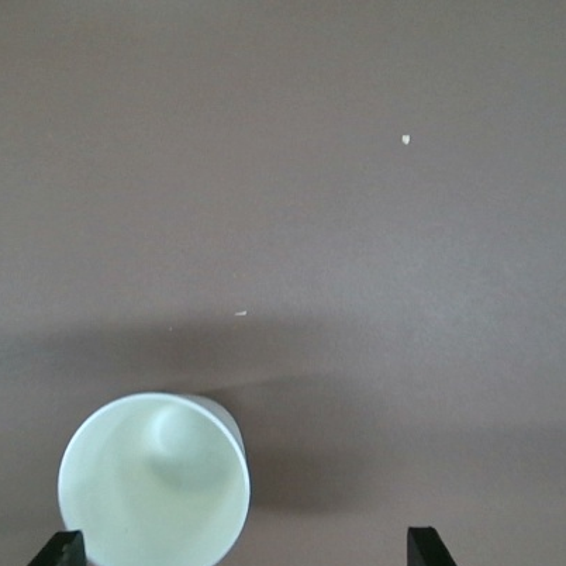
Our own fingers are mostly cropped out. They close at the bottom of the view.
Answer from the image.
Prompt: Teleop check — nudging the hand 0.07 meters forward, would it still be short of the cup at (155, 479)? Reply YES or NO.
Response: YES.

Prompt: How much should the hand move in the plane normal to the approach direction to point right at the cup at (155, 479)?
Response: Left 2.2 inches, then down 1.1 inches.

